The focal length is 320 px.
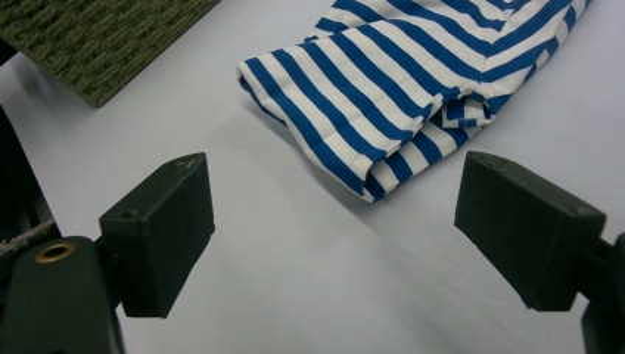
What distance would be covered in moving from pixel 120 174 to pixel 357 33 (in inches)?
8.48

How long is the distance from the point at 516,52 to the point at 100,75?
0.340m

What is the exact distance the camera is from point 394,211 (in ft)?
0.561

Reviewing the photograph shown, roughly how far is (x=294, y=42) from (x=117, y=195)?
0.625 ft

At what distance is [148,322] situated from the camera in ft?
0.611

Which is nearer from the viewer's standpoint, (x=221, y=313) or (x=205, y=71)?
(x=221, y=313)

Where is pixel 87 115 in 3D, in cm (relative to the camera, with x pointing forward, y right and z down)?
(32.6, -23.0, -6.4)

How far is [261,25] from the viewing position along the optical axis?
0.299 metres

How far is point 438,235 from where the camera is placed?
15.8cm

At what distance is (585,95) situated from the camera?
168mm

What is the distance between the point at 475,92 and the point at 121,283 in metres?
0.171

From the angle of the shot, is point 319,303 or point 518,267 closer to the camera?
point 518,267

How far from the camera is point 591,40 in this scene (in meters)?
0.183

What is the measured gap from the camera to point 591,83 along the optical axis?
0.559 ft

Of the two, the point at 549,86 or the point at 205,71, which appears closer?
the point at 549,86

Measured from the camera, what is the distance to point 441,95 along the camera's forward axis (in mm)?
166

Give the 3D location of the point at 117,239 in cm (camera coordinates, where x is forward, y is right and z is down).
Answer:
(7.0, -4.2, 1.3)

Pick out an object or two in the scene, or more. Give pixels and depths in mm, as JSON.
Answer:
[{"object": "striped garment", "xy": [413, 81], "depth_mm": 188}]
